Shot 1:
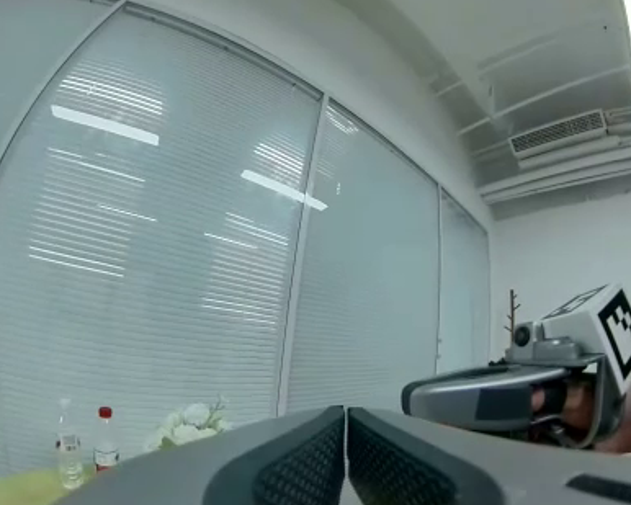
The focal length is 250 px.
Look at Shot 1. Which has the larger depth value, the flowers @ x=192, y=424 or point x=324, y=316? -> point x=324, y=316
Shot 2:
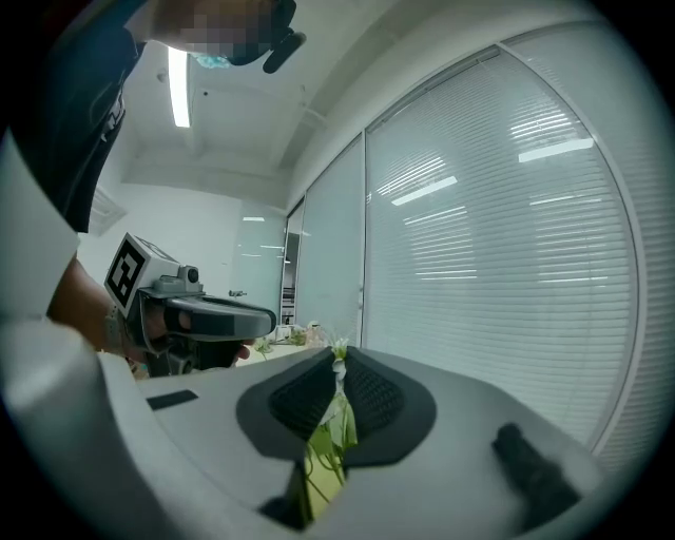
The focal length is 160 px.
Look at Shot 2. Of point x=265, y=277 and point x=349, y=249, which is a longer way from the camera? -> point x=265, y=277
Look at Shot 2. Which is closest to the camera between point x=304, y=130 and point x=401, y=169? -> point x=401, y=169
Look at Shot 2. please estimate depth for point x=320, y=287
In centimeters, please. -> approx. 132.0cm
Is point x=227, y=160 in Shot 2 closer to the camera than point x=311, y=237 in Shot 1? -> no
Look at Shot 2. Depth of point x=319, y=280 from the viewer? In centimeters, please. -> approx. 135.5cm
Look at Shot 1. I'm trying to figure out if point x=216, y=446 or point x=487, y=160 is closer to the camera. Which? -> point x=216, y=446
